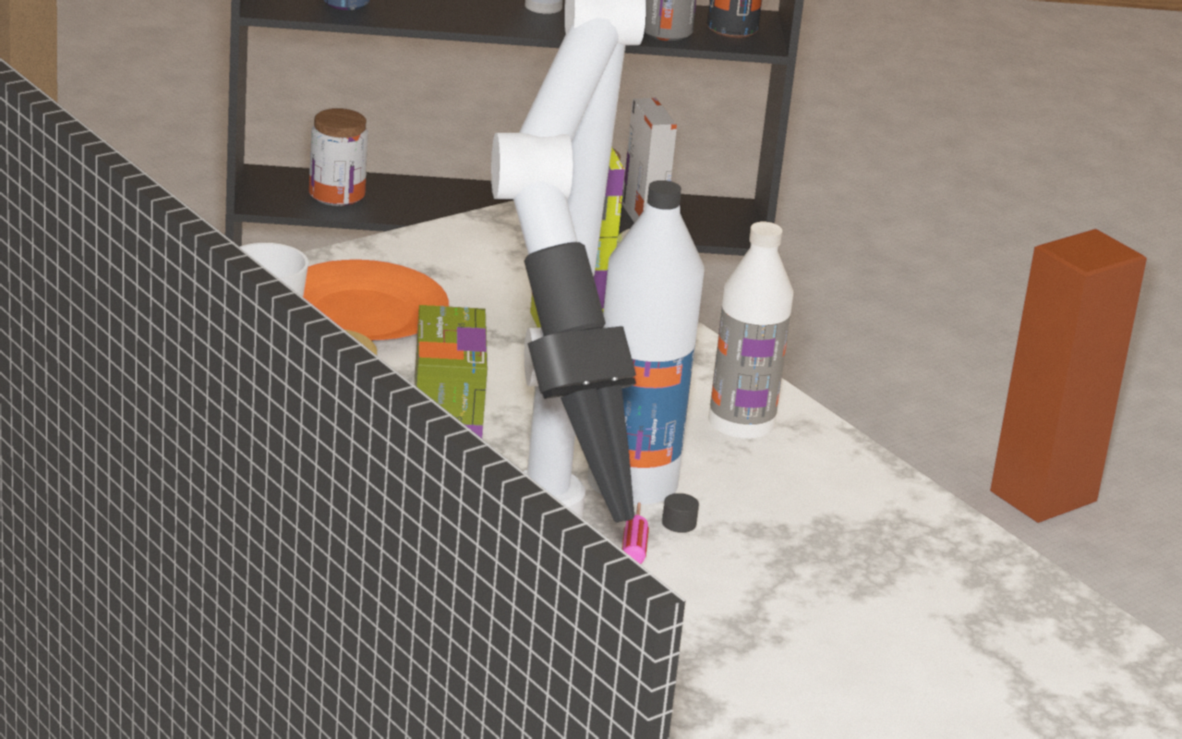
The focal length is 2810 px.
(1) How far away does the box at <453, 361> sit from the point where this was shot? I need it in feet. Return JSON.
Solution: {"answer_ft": 8.9}
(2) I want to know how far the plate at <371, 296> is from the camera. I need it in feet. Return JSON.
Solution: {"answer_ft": 9.7}
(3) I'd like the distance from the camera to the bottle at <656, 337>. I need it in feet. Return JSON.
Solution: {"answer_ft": 8.4}
